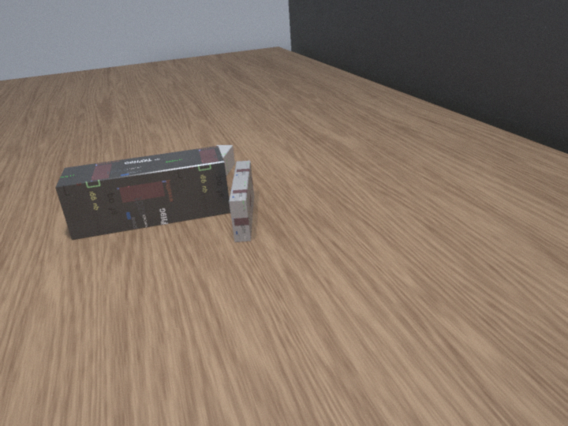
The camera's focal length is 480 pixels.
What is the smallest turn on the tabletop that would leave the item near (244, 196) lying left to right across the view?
89 degrees
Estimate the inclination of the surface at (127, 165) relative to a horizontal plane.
0 degrees
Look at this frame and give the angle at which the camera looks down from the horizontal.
27 degrees
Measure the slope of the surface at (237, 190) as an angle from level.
0 degrees
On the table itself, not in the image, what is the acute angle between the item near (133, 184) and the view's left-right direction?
14 degrees
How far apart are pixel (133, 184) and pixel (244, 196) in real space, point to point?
0.13 metres
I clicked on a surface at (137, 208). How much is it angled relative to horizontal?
90 degrees
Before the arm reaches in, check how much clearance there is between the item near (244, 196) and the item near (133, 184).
0.01 metres
